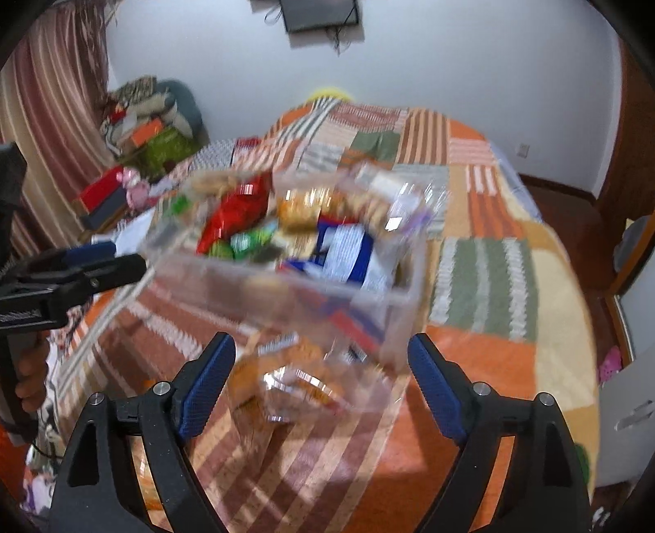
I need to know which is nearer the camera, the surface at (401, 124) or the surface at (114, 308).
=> the surface at (114, 308)
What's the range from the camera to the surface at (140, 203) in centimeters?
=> 86.5 cm
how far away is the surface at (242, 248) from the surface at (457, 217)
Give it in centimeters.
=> 26.9 cm
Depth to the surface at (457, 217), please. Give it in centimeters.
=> 29.6 cm
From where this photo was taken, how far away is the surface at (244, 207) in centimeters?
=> 21.4 cm
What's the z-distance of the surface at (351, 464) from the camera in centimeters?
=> 11.5 cm
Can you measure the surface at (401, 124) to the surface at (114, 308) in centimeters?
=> 68.4 cm
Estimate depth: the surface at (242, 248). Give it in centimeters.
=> 19.2 cm
